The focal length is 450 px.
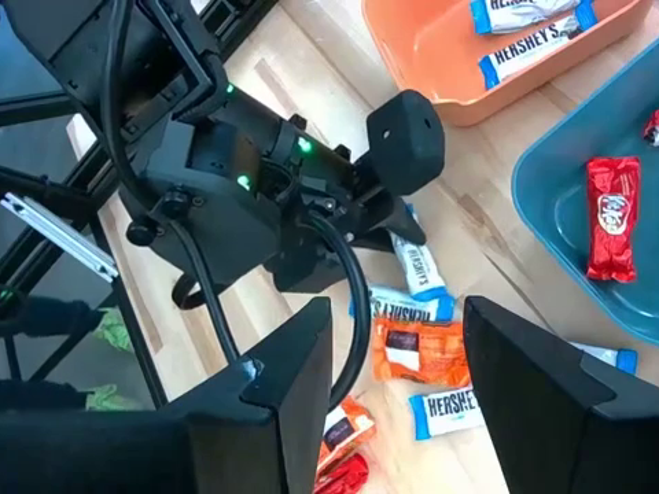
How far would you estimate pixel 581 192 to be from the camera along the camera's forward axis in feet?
1.033

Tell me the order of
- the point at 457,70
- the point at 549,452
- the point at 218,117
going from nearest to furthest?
the point at 549,452
the point at 218,117
the point at 457,70

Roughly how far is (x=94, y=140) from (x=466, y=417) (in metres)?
0.639

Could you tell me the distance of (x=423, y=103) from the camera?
285 millimetres

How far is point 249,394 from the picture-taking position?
0.202 ft

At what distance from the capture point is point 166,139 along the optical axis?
216 millimetres

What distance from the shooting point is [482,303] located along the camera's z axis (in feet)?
0.321

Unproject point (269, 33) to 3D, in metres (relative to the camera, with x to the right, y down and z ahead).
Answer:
(-0.069, -0.253, 0.532)

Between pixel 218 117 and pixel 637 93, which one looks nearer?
pixel 218 117

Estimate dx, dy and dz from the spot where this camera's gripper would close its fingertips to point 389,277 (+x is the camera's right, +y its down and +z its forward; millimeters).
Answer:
(34, 9, 284)

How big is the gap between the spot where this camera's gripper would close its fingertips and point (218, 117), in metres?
0.183

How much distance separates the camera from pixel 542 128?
343 millimetres

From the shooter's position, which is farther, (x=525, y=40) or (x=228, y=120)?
(x=525, y=40)

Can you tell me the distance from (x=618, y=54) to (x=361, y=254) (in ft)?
0.863

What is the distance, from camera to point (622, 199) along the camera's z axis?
0.285 metres

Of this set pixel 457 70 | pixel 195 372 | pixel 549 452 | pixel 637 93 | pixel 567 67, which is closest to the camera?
pixel 549 452

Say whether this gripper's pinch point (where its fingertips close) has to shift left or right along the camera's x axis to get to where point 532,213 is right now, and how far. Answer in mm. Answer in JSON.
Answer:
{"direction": "right", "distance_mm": 113}

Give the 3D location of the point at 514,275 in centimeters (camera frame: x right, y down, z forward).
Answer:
(14.4, 2.2, 33.5)

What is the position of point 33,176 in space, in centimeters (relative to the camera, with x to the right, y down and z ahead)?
(-36.4, -8.8, 57.9)

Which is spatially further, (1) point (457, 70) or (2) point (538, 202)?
(1) point (457, 70)

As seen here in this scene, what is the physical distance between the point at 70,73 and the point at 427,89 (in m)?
0.281

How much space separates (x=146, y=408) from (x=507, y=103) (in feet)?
1.607

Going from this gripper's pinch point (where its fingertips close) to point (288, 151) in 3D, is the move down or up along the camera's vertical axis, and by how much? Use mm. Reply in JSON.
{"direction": "up", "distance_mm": 76}

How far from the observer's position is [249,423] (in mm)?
50

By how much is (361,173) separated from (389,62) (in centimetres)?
9.5

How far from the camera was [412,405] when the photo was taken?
0.352 metres

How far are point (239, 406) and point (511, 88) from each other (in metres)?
0.340
